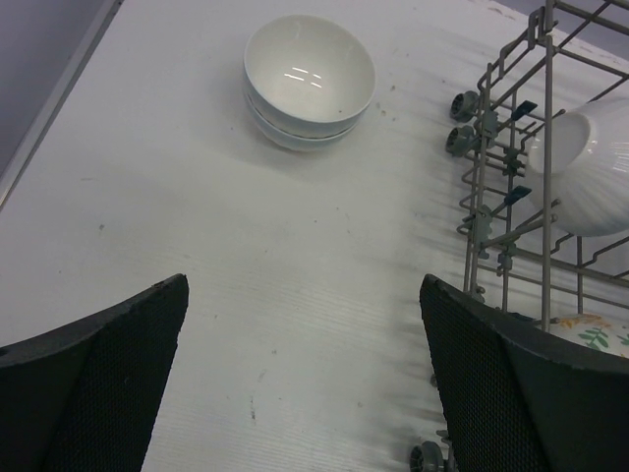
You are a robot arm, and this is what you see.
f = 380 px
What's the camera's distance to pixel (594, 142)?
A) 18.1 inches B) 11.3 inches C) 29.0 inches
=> B
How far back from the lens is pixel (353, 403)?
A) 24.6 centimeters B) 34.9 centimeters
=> B
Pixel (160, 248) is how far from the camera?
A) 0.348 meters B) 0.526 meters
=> A
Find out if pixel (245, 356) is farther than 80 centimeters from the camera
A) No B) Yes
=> A
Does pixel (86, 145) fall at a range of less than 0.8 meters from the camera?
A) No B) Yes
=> B
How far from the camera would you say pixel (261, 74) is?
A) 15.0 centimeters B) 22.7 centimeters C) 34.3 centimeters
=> C
